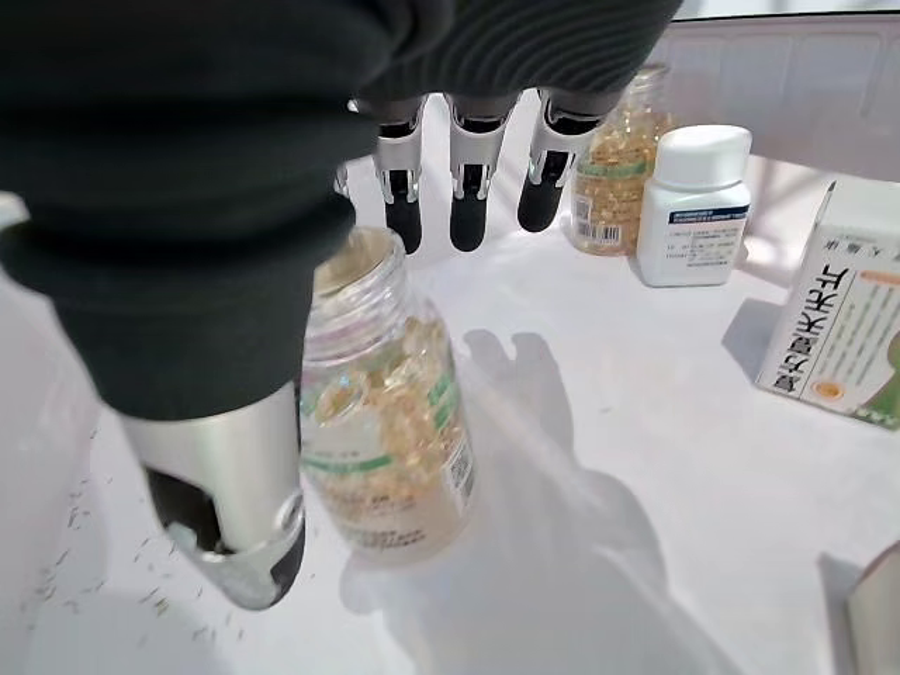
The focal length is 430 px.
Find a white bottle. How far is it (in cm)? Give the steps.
Location: (689, 196)
Edges: (686, 286), (706, 125)
Span in pixels = sqrt((706 - 686)^2 + (286 - 125)^2) = 162 px
Physical span ≈ 7.4 cm
Depth = focal length * physical span / span in pixels = 430 * 7.4 / 162 = 19.6 cm
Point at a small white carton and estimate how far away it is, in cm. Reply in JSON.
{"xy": [834, 308], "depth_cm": 13.4}
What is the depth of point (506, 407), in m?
0.185
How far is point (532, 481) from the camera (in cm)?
15.7
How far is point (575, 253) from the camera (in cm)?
26.2
